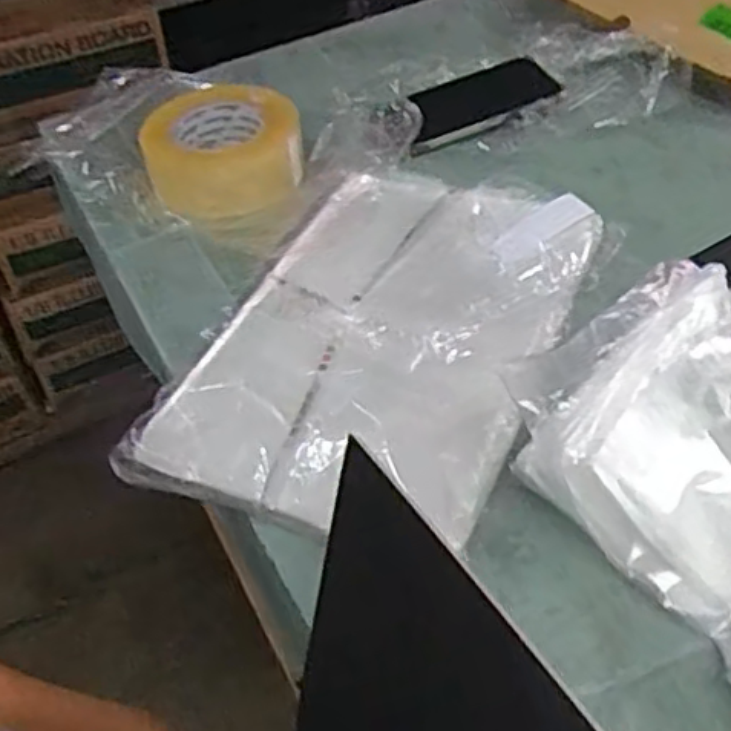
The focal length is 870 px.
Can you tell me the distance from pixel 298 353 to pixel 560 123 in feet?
1.192

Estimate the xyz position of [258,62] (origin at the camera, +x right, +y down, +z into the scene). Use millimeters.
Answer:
(-120, -341, 970)

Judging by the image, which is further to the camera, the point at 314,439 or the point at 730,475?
the point at 314,439

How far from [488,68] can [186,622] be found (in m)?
1.182

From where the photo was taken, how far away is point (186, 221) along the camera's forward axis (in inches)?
30.39

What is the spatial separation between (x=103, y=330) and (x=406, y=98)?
3.134 ft

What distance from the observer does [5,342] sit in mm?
1613

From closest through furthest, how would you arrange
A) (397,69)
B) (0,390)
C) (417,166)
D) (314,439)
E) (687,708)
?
(687,708) < (314,439) < (417,166) < (397,69) < (0,390)

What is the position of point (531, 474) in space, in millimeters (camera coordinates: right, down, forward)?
(91, 59, 475)

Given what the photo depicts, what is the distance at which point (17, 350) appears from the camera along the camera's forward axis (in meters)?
1.620

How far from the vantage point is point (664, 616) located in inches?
18.45

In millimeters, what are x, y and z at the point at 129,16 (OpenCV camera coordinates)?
(-356, -529, 1312)

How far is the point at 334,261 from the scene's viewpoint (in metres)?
0.681

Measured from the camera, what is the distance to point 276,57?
0.970 m

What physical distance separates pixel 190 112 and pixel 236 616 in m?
1.089

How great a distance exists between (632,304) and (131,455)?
0.330 m

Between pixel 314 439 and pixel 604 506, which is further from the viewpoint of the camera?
pixel 314 439

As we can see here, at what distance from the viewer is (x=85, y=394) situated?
1.720 metres

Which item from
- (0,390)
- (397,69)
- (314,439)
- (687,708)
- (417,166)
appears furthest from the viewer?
(0,390)

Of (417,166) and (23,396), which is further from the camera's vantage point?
(23,396)

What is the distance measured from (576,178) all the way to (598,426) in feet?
1.217

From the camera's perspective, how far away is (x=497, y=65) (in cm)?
86.3

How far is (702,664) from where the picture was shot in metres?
0.455
